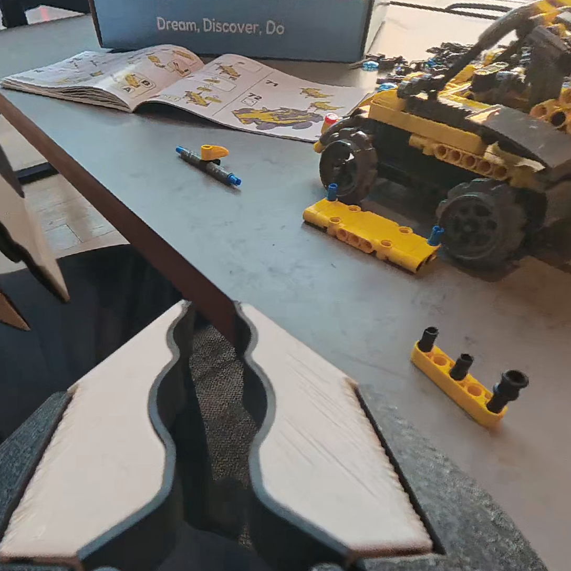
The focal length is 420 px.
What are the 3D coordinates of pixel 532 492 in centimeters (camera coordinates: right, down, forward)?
(7.5, 6.6, 13.8)

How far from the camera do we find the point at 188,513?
0.227m

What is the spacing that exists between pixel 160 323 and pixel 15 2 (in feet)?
2.862

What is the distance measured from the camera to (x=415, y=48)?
55.2 cm

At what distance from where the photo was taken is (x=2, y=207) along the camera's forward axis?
225 millimetres

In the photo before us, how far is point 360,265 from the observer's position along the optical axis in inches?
8.96

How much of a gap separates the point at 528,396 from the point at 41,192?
1.925 metres

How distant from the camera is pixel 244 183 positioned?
0.294 m

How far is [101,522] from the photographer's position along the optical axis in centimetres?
5.8

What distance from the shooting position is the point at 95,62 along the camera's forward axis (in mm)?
493

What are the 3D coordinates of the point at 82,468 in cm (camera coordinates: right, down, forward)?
(-3.7, 3.3, 6.7)

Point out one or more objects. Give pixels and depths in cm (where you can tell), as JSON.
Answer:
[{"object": "yellow panel", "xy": [369, 227], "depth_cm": 24.1}, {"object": "blue box", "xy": [232, 20], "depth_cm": 50.3}, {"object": "open booklet", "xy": [177, 80]}, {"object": "table", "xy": [259, 282], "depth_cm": 21.3}]

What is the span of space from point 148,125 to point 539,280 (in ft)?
1.010

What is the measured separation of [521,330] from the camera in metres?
0.196
